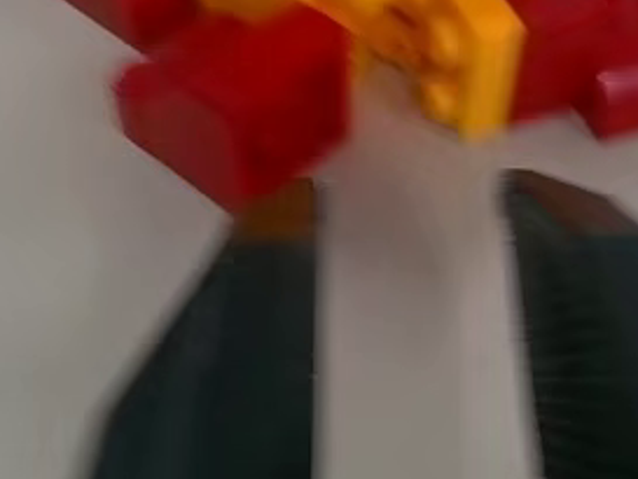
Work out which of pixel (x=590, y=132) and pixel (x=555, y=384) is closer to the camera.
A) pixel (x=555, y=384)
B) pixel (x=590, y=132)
A

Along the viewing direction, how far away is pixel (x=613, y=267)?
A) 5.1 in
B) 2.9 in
B

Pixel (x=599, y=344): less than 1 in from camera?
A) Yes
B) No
B

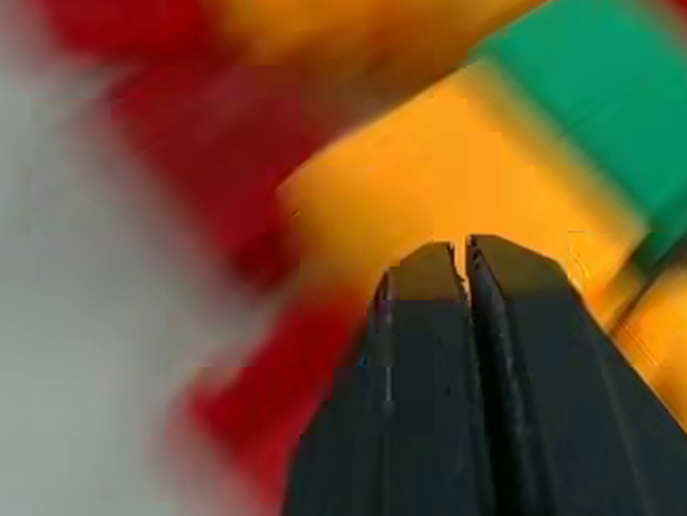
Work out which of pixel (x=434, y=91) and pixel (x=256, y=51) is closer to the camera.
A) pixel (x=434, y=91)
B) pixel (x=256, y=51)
A

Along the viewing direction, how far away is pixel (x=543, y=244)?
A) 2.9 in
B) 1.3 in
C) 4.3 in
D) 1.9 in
C

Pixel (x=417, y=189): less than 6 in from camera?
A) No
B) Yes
B

